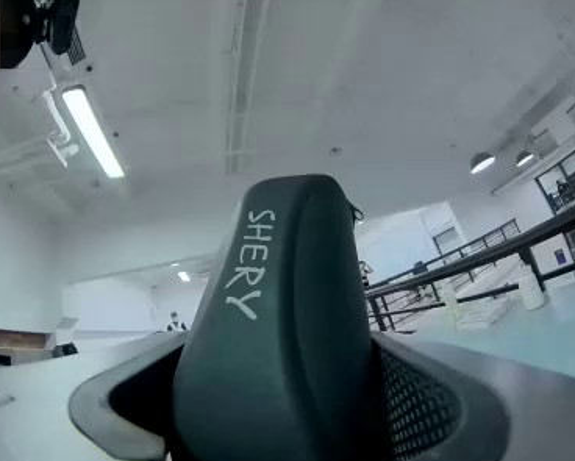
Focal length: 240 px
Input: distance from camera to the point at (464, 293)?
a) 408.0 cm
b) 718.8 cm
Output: a
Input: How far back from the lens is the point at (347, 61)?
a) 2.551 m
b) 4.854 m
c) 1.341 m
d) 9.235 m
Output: a
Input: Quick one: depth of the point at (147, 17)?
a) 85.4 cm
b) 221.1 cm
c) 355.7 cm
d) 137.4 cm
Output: d
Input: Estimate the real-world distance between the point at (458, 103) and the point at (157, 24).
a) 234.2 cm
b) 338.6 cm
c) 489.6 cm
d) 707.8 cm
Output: c
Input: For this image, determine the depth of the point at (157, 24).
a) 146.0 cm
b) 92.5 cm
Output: a
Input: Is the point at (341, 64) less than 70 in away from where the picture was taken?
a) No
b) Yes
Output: a
